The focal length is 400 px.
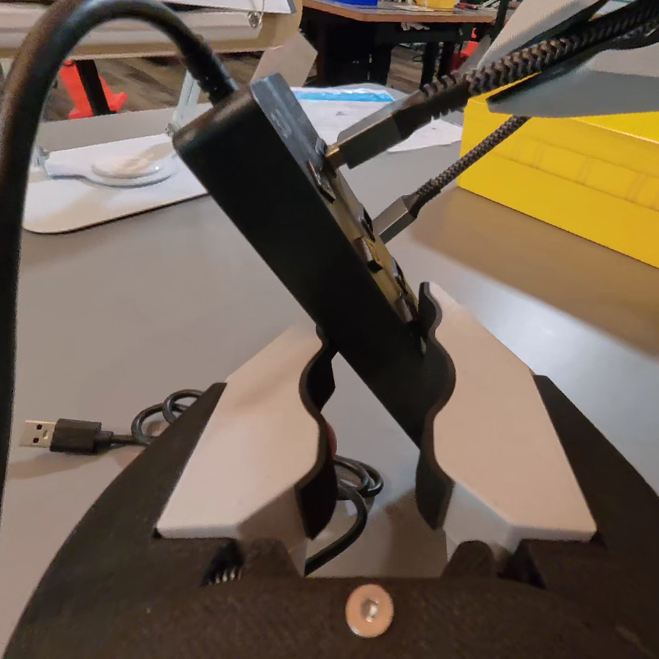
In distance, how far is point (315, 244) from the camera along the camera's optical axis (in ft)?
0.315

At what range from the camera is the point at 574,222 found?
38.1cm

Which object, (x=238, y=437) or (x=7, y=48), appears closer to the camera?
(x=238, y=437)

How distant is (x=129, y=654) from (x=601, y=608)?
0.060m

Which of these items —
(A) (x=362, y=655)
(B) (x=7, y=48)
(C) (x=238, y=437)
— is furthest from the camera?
(B) (x=7, y=48)

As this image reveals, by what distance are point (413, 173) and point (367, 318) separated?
0.434 meters

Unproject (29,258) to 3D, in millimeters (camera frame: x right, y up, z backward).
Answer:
(-218, 53, -330)

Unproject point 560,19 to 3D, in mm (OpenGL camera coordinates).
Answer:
(57, 75, -92)

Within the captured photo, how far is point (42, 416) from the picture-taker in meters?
0.226

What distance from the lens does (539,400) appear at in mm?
83

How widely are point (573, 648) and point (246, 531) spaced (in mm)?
47

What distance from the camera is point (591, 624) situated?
0.146 ft

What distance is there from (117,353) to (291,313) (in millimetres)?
108

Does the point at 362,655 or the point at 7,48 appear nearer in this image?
the point at 362,655

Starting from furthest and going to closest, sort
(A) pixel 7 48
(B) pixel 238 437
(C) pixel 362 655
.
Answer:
(A) pixel 7 48 → (B) pixel 238 437 → (C) pixel 362 655

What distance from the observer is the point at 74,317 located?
0.283m

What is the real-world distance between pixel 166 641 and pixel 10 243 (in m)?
0.059

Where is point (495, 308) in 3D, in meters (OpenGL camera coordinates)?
(0.134, 0.017, -0.299)

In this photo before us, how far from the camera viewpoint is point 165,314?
28.7 cm

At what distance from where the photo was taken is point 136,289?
30.7cm

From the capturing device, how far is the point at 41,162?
416mm

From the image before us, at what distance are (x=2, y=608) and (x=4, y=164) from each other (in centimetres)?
17.8
